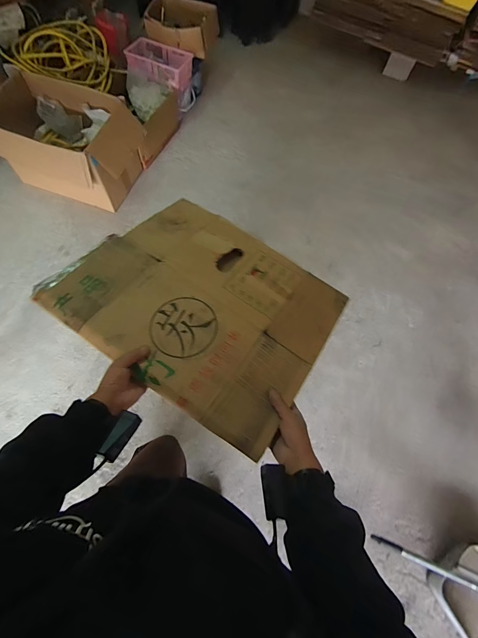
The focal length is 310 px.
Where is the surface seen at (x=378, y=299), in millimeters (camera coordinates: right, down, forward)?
(775, -109, 1702)

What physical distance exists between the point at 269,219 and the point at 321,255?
37.6 centimetres

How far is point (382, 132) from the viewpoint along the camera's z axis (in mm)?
2315

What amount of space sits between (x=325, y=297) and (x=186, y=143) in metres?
1.792

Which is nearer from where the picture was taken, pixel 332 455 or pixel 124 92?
pixel 332 455

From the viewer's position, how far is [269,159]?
2027 mm

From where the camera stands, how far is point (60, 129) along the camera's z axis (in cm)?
167.6

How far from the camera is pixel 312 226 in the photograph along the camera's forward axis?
1.804 metres

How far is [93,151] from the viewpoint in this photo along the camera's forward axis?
1.423 metres

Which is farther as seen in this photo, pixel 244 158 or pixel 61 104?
pixel 244 158

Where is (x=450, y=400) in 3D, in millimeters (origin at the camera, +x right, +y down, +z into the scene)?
(1045, 401, 1513)

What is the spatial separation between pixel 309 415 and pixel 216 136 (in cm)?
184.4

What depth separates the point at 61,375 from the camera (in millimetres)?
1374

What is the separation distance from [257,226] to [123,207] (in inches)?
30.64

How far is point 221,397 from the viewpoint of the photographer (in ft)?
1.717

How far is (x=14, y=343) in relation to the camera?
4.639 feet

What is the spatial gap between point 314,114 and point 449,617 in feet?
9.577

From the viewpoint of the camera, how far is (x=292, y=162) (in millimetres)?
2018

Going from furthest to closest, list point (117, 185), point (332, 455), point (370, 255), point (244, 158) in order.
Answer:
point (244, 158)
point (370, 255)
point (117, 185)
point (332, 455)

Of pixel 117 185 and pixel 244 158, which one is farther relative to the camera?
pixel 244 158

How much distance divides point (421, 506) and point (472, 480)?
0.285 metres

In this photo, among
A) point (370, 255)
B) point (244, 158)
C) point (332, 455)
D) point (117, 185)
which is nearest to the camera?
point (332, 455)

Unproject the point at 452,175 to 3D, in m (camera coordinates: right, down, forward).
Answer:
(1.598, -1.071, 2.298)
